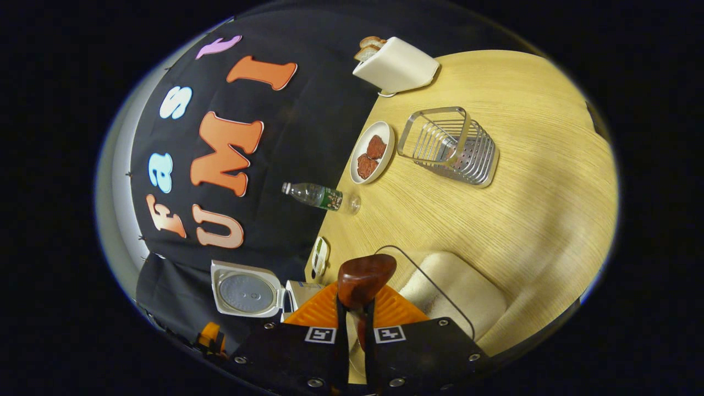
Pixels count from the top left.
<question>The point at (270, 295) vs the spoon at pixel (363, 275): is the first one farther from the camera?</question>
<answer>yes</answer>
<question>Which is further into the scene, the point at (437, 188) or the plate at pixel (362, 149)?</question>
<answer>the plate at pixel (362, 149)</answer>
<question>I want the depth gap: how far behind the point at (367, 147) is the point at (306, 254)?</question>
<answer>46.2 cm</answer>
<question>Do you think the point at (331, 315) or the point at (326, 260) is closer to the camera?</question>
<answer>the point at (331, 315)</answer>
<question>Please determine how far apart the point at (331, 315) and the plate at pixel (362, 149) are.</question>
<answer>54.4 cm</answer>
<question>Can you tell how far the point at (440, 252) is from the camera?</question>
<answer>21.8 cm</answer>
<question>The spoon at pixel (363, 275) is how far from the point at (367, 147)?</question>
<answer>51.2 cm</answer>
